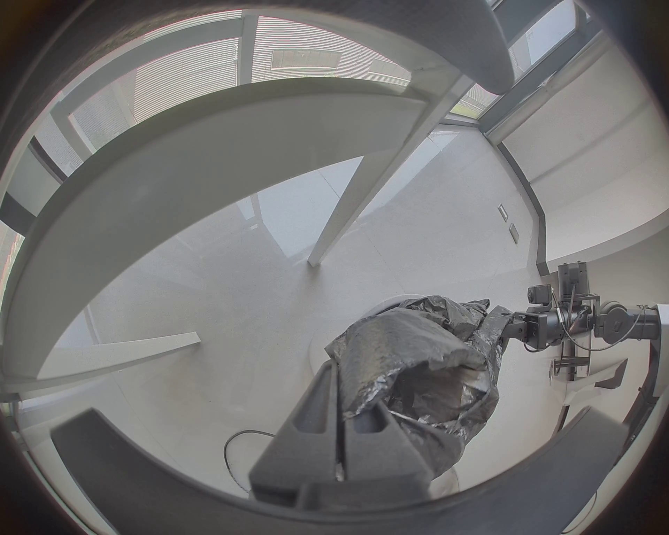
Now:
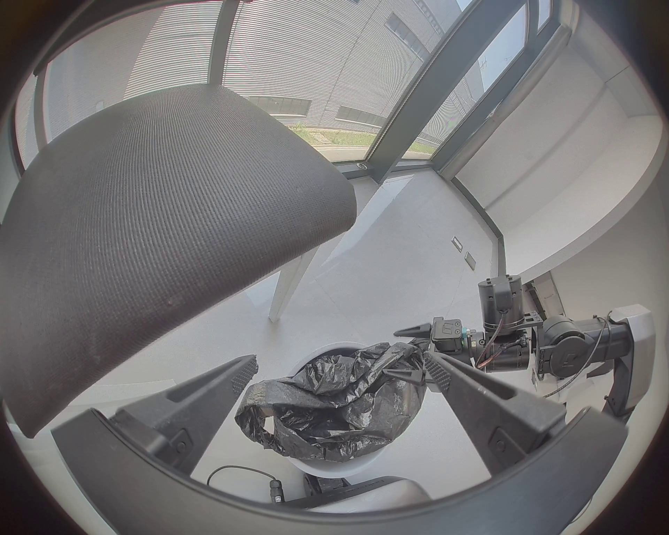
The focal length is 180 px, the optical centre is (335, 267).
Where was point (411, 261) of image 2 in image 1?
[459, 220]
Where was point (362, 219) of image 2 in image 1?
[408, 166]
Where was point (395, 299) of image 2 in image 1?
[443, 258]
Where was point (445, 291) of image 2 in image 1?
[489, 259]
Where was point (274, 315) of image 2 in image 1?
[316, 260]
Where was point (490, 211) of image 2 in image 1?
[534, 186]
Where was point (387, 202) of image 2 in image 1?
[435, 155]
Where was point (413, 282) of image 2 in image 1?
[460, 243]
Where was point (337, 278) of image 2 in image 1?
[384, 227]
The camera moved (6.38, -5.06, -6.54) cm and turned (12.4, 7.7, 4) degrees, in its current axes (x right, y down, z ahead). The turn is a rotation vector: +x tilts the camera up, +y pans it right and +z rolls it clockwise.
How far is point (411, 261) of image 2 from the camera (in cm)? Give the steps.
Same point in image 1: (459, 220)
Lens distortion: too large to triangulate
Depth by eye ≈ 84.8 cm
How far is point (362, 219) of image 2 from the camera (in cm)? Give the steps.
Same point in image 1: (408, 166)
Lens distortion: too large to triangulate
Depth by eye ≈ 84.0 cm
